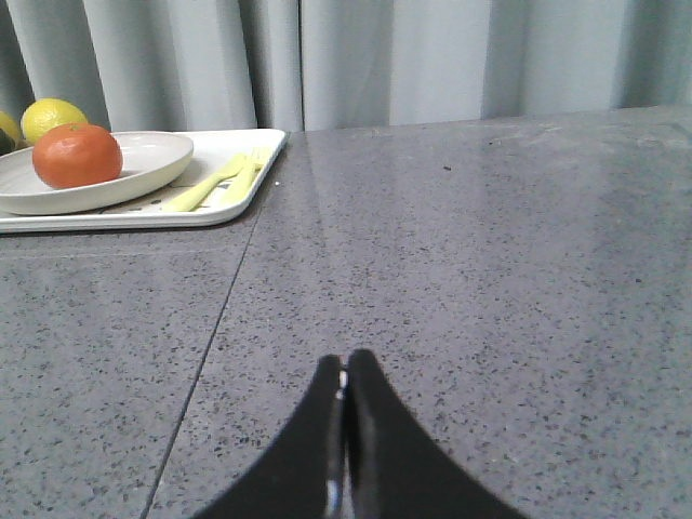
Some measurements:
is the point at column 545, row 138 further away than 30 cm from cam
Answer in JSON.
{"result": true}
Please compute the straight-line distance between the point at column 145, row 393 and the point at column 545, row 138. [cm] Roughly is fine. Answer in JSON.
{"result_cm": 49}
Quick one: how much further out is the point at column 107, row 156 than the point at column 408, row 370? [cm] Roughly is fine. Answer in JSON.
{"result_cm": 23}
